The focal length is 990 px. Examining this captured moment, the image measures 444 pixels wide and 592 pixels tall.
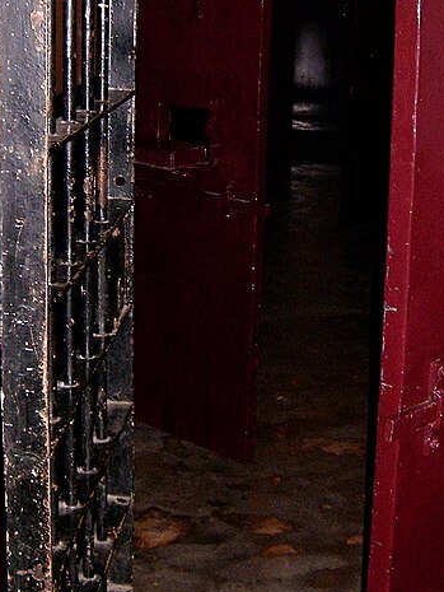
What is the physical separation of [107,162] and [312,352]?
3341mm

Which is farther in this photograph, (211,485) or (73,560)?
(211,485)

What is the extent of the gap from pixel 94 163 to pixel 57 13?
436 millimetres

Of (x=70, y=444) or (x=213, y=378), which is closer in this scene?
(x=70, y=444)

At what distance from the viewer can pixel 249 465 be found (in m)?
4.18

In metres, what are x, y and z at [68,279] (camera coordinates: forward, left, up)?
(1.86, 0.29, 0.03)

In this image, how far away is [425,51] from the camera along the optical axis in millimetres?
1851

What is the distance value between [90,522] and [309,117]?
9.32 m

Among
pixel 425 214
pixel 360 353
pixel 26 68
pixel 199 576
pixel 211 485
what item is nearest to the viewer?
pixel 26 68

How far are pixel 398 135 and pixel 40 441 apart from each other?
2.90 feet

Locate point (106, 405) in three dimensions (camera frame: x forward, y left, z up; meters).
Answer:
(2.39, 0.27, -0.26)

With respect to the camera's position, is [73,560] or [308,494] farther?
[308,494]

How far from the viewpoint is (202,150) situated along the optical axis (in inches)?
155

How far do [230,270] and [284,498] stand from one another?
917 millimetres

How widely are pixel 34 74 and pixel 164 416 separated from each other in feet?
9.58

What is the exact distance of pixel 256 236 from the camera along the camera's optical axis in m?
3.86

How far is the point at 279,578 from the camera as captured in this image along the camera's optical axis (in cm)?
339

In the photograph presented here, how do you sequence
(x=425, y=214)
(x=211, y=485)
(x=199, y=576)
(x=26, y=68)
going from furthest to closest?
(x=211, y=485), (x=199, y=576), (x=425, y=214), (x=26, y=68)

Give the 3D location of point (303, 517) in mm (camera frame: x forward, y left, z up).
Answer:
(3792, -308, -834)

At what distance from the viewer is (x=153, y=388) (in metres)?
4.36

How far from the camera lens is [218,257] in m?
3.98

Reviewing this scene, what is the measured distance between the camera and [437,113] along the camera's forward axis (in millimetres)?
1910

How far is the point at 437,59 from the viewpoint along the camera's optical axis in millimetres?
1877
